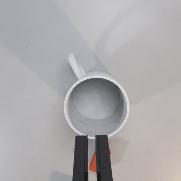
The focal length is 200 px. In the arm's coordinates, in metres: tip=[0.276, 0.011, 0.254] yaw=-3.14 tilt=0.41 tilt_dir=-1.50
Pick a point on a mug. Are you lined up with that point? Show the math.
Mug: at (95, 102)
Spot straight below the gripper: (94, 97)
Gap right in the image ≈ 0.002 m
Gap up in the image ≈ -0.008 m
Image right, in the arm's axes = (cos(yaw), sin(yaw)) = (cos(-3.14), sin(-3.14)) = (-1.000, -0.002)
Image up, in the arm's axes = (-sin(yaw), cos(yaw)) = (0.002, -1.000)
Move = gap right · image right + gap up · image up = 0.002 · (-1.000, -0.002) + (-0.008) · (0.002, -1.000) = (-0.002, 0.008) m
Goal = tip + move = (0.276, 0.011) + (-0.002, 0.008) = (0.274, 0.019) m
Distance to move = √((-0.002)² + 0.008²) = 0.008 m
Lined up (within 0.02 m)? 0.008 < 0.02, so yes
